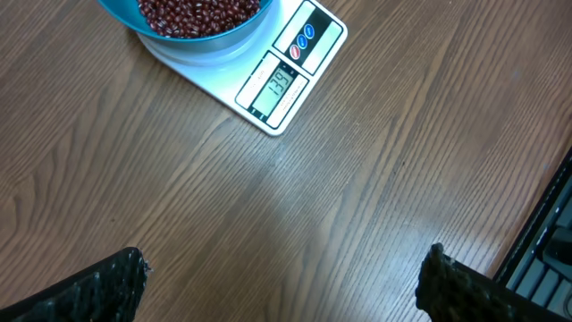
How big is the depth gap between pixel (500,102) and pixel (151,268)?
The depth gap between pixel (151,268) and the farther pixel (500,102) is 0.050 meters.
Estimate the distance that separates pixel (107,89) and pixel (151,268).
A string stretched from pixel (107,89) to pixel (151,268) would measure 0.200 meters.
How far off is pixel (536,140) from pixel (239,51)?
Pixel (536,140) lies at a distance from pixel (239,51) of about 0.377 meters.
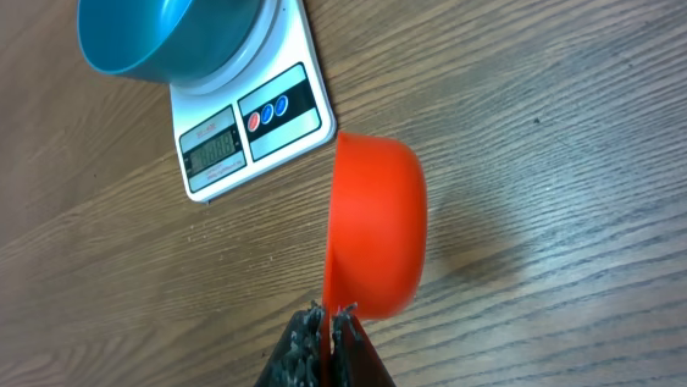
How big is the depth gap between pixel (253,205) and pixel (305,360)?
The depth gap between pixel (305,360) and the farther pixel (253,205) is 0.258 meters.
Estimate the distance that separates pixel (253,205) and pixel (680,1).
A string stretched from pixel (253,205) to pixel (680,1) would measure 0.297 meters.
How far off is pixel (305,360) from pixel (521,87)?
Pixel (305,360) lies at a distance from pixel (521,87) of about 0.222 meters.
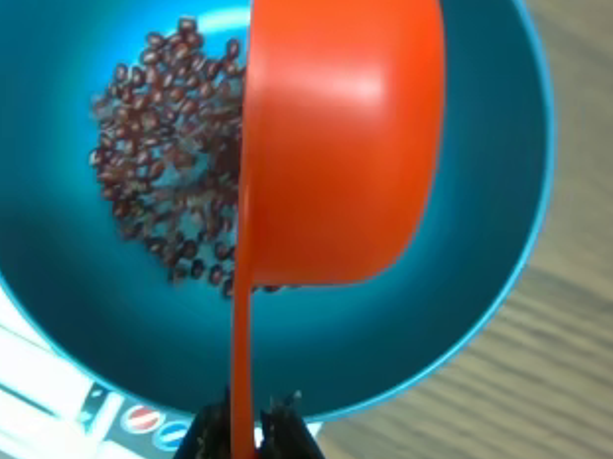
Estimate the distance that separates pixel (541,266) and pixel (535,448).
A string stretched from pixel (541,266) to pixel (535,448) would measure 0.080 meters.
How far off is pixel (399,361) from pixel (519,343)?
Pixel (399,361) lies at a distance from pixel (519,343) of about 0.123 meters.
